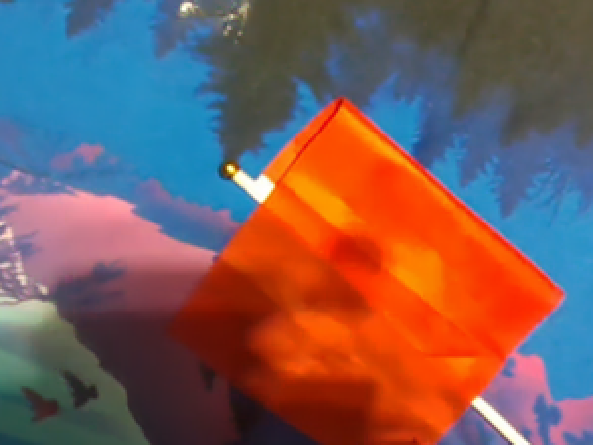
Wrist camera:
(1) Along the viewing direction, how far away is the point at (396,347)? No need to be exact. Write numbers in words.
Solution: forty-three centimetres
(2) If I drew a straight line from the point at (396,347) to the point at (437,248), how long would it be? No need to be exact. Write numbers in words.
Solution: five centimetres
(3) How far off is the point at (437,248) from whoever took this picture? No need to be exact. Write numbers in words.
Solution: forty-three centimetres
(4) the camera and the point at (48,141) more than 20 centimetres apart?
Solution: yes
